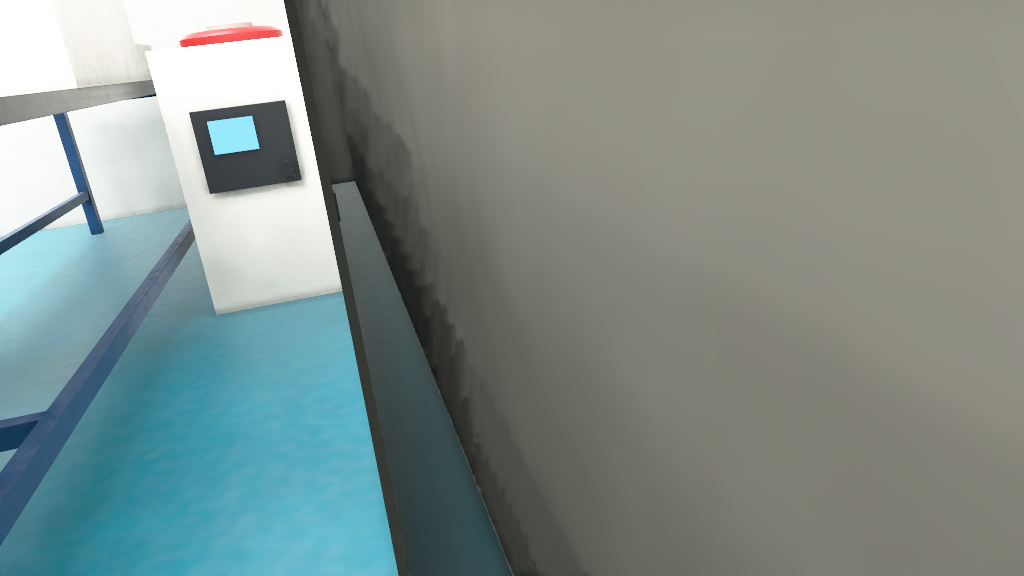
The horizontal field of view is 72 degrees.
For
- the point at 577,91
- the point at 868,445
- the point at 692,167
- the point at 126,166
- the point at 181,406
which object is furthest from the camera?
the point at 126,166

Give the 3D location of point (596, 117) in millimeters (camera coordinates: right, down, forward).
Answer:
(54, -109, 449)

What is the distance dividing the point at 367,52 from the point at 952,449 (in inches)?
78.90

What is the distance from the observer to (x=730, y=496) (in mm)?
371

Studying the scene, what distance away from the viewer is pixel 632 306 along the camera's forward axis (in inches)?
17.77

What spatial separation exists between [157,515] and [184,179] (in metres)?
1.39

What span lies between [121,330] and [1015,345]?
77.61 inches

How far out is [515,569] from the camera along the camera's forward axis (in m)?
1.17

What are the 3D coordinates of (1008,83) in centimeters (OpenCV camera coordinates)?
(12.6, -5.2, 17.9)

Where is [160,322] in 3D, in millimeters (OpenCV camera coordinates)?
(-1324, 130, 2653)

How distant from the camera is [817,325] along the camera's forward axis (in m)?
0.27

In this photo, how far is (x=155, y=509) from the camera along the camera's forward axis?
4.925 ft

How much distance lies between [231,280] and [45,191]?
293.0 centimetres

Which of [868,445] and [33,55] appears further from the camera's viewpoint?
[33,55]

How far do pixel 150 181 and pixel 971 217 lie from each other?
533.5 centimetres

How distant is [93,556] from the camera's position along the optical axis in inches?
54.11

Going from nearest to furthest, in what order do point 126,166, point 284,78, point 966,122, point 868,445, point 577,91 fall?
1. point 966,122
2. point 868,445
3. point 577,91
4. point 284,78
5. point 126,166

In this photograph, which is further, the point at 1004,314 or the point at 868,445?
the point at 868,445

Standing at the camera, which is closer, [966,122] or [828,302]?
[966,122]

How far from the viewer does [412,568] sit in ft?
4.08

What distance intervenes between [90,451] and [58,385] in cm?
55.9

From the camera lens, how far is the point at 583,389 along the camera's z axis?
1.941 ft

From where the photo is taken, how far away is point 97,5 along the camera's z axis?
2.62 m
